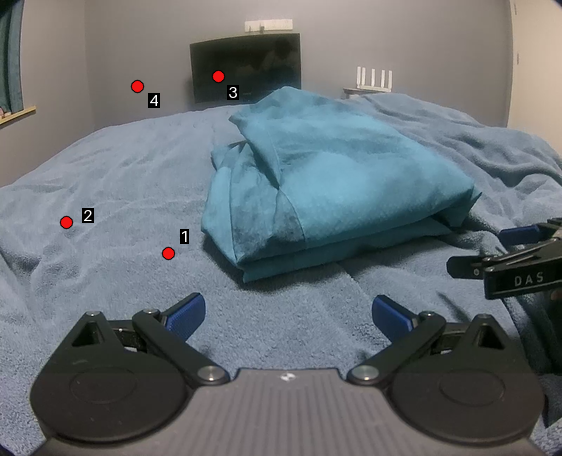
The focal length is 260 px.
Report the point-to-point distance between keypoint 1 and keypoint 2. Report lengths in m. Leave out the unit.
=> 0.209
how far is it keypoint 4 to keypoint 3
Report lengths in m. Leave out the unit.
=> 0.883
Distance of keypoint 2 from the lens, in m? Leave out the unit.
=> 0.279
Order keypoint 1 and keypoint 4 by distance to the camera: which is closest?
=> keypoint 1
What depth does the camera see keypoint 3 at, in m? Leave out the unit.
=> 1.727
